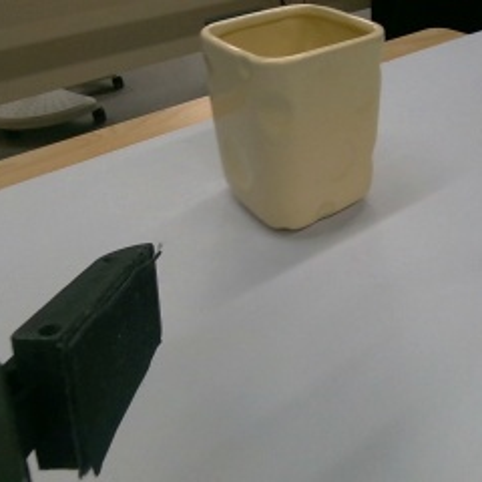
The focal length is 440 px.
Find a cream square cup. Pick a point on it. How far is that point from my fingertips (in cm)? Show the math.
Where the fingertips would meet: pixel (322, 270), depth ≈ 11.4 cm
Cream square cup: pixel (316, 145), depth ≈ 23.4 cm
Ahead = object depth − fingertip depth = 23.4 − 11.4 = 12.0 cm
Right of the fingertips ≈ 0.7 cm
Down from the fingertips ≈ -5.9 cm
Total distance = √(ahead² + right² + down²) = √(12.0² + 0.7² + (-5.9)²) = 13.4 cm
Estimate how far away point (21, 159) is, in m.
0.405
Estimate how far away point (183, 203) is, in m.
0.304
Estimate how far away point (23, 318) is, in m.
0.234
